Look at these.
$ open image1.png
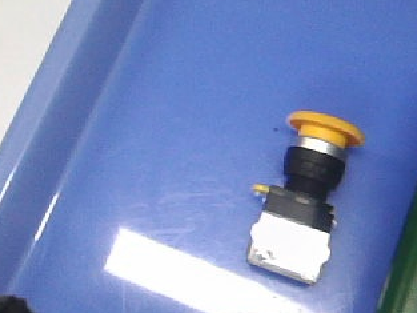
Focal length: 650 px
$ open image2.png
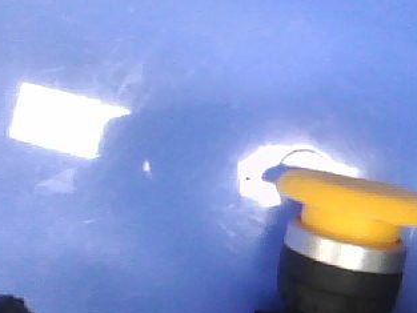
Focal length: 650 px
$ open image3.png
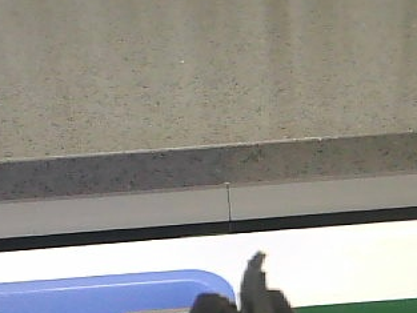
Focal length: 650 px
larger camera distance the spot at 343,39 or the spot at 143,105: the spot at 343,39
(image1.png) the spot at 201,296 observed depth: 31.6 centimetres
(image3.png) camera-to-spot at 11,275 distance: 57.8 centimetres
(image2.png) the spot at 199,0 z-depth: 18.1 centimetres
